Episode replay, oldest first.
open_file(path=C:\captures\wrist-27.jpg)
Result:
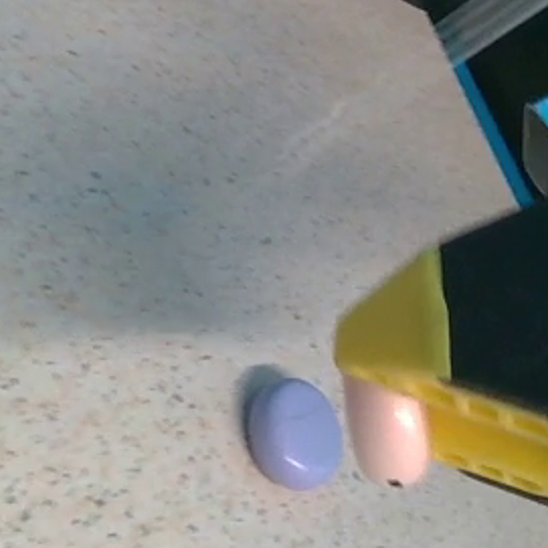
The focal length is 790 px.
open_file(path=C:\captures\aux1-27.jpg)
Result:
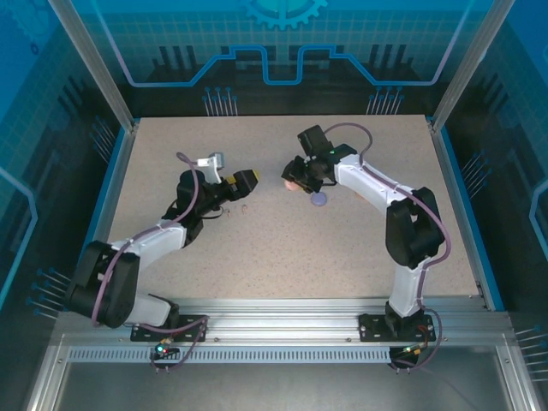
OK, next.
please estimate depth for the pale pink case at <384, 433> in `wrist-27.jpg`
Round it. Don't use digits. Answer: twenty centimetres
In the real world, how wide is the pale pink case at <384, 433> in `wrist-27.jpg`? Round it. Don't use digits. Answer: two centimetres
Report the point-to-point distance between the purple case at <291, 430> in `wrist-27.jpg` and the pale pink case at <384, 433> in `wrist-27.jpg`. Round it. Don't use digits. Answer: fifteen centimetres
